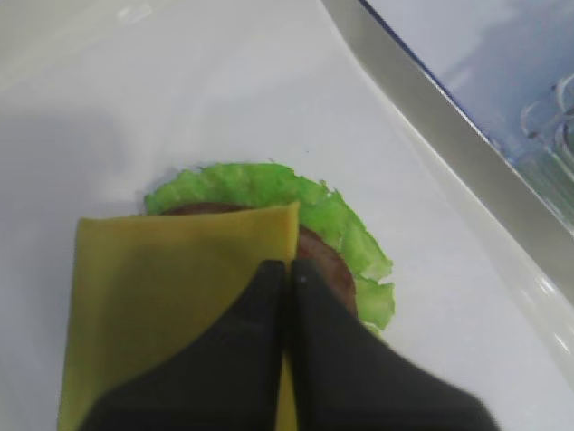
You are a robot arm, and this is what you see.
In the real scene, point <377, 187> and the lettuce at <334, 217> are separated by 3.9 centimetres, point to point.
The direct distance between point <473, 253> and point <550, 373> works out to 5.7 centimetres.
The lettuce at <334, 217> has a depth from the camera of 17.1 centimetres.
